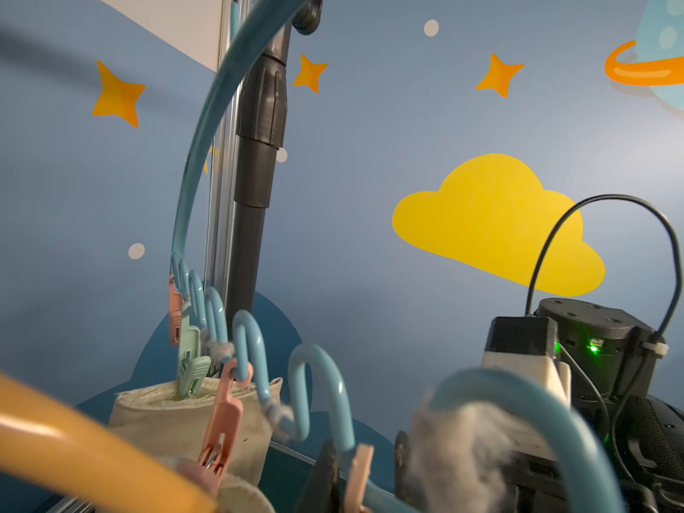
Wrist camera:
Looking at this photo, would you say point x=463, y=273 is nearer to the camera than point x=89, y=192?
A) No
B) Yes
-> A
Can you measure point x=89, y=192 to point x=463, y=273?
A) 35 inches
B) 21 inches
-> B
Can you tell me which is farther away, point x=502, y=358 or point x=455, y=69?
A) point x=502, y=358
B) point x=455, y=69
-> B
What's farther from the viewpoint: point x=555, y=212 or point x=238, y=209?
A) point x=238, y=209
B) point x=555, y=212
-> B
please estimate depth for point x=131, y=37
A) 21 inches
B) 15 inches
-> B
